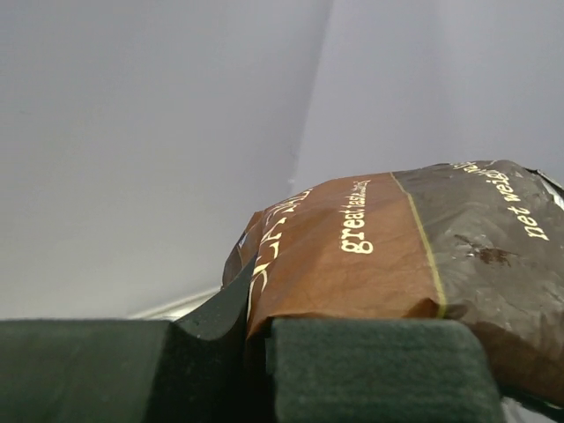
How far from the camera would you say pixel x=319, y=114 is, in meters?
Somewhere near 0.938 m.
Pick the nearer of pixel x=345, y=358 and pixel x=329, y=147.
Pixel x=345, y=358 is nearer.
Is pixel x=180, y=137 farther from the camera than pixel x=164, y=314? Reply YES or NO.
NO
